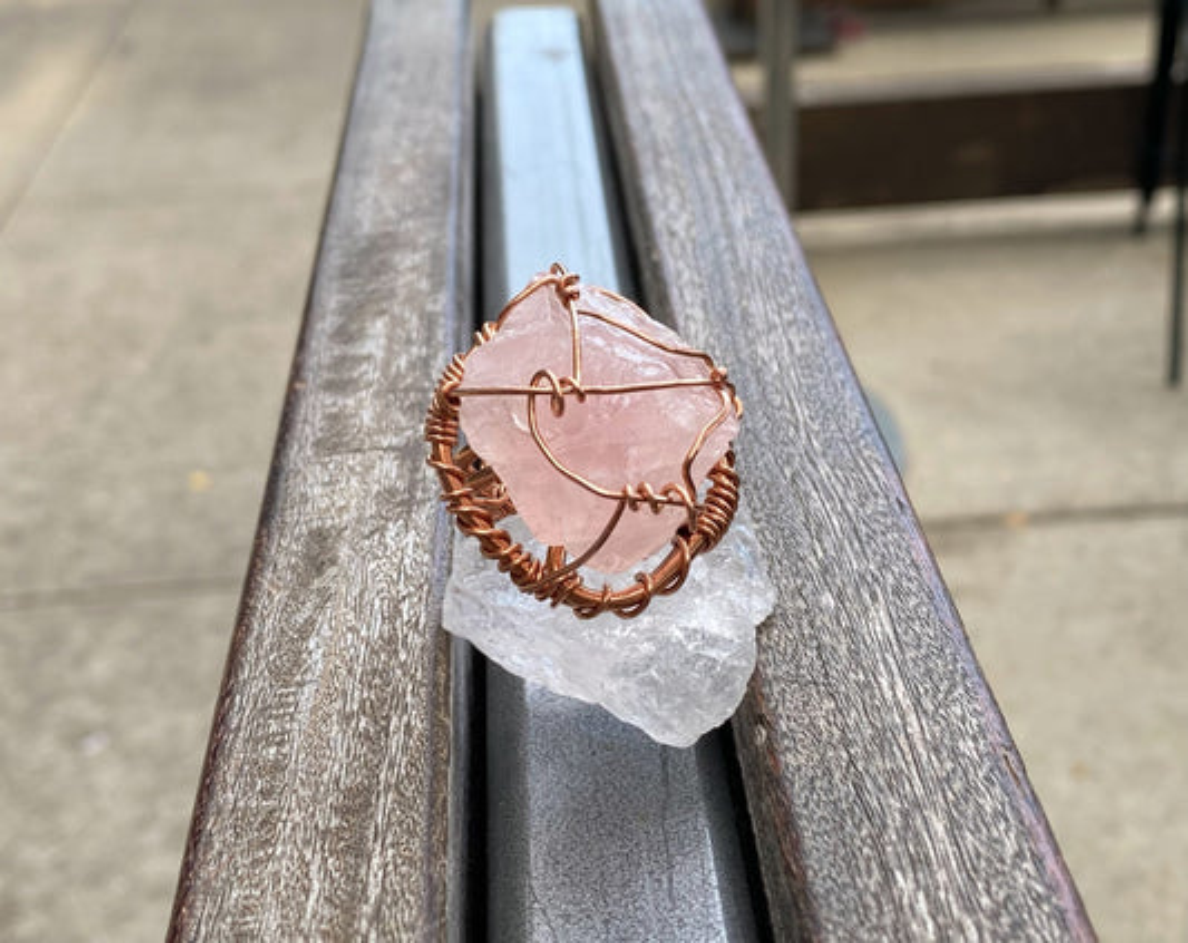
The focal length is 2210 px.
Q1. How wide does the hand have to open to take the rose quartz stone? Give it in centimetres. Answer in JSON.
A1. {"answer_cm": 3.6}

Q2. Wider than 7 centimeters? I mean the copper wire wrap. Answer in JSON.
A2. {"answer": false}

